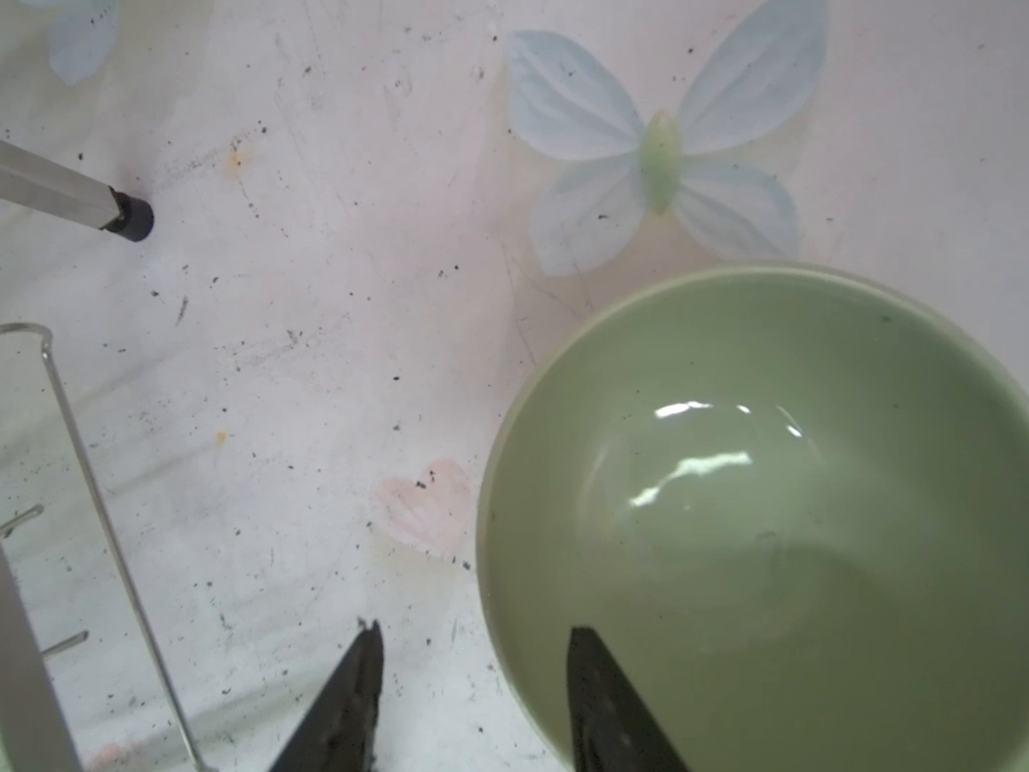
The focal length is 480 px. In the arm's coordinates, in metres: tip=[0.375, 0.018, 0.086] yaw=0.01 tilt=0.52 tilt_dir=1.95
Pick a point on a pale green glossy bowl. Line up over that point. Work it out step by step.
Pale green glossy bowl: at (782, 523)
Spot straight below the gripper: (478, 632)
Gap right in the picture ≈ 0.079 m
Gap up in the picture ≈ 0.014 m
Picture right, in the arm's axes = (cos(yaw), sin(yaw)) = (cos(0.01), sin(0.01)) = (1.000, 0.010)
Picture up, in the arm's axes = (-sin(yaw), cos(yaw)) = (-0.010, 1.000)
Move = gap right × picture right + gap up × picture up = 0.079 × (1.000, 0.010) + 0.014 × (-0.010, 1.000) = (0.079, 0.015) m
New position = tip + move = (0.375, 0.018) + (0.079, 0.015) = (0.454, 0.033) m
Length of the move = √(0.079² + 0.015²) = 0.080 m
Lined up already (within 0.02 m)? 0.080 ≥ 0.02, so no
